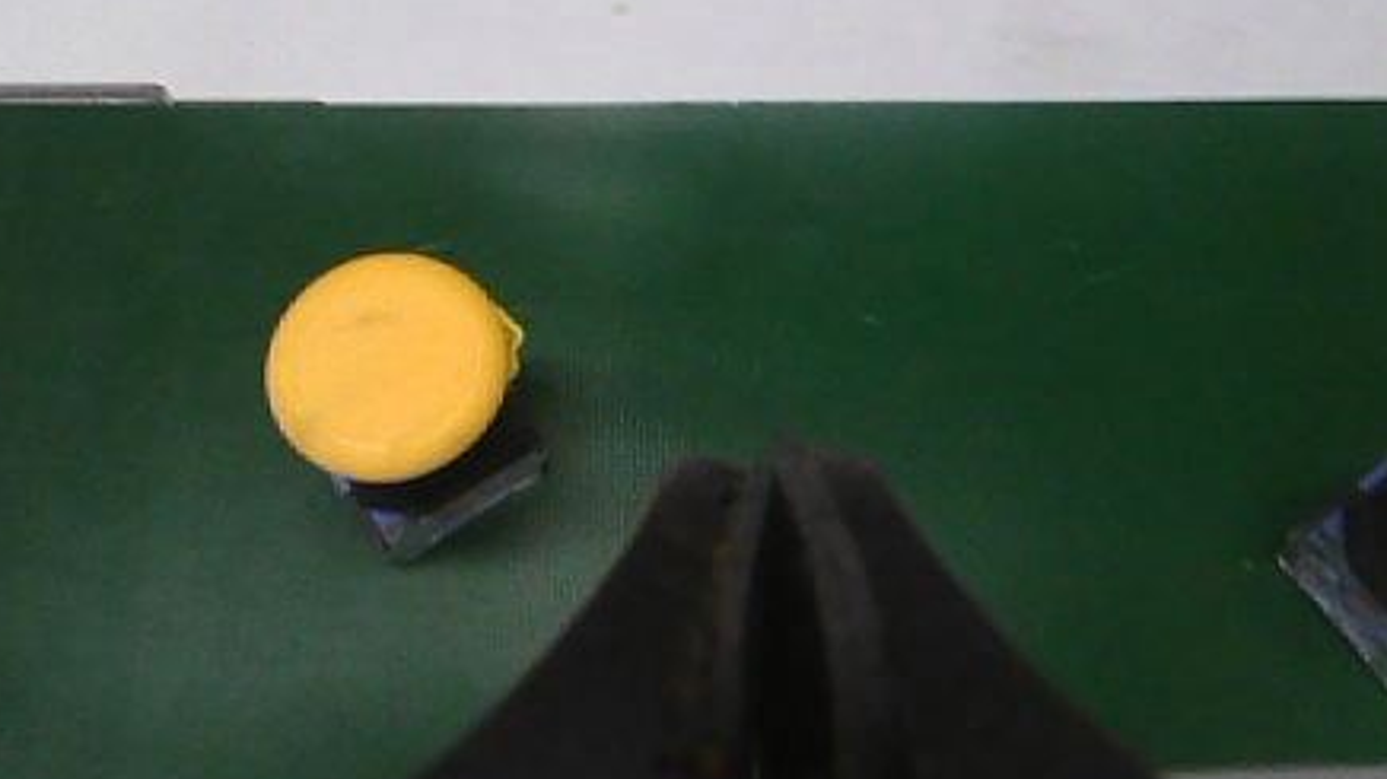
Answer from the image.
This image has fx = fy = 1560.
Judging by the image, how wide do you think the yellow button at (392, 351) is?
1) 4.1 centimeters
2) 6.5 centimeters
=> 1
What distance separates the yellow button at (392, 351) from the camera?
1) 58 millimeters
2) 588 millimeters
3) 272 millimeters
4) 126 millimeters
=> 3
